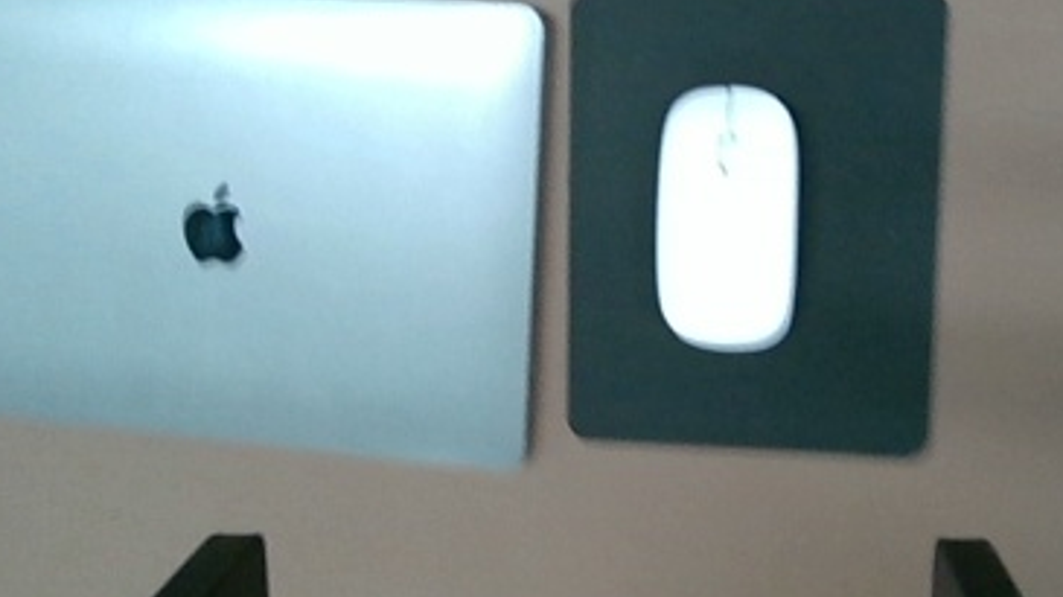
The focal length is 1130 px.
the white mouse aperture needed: 61 mm
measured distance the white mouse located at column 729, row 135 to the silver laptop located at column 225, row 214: 236 mm
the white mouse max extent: 117 mm
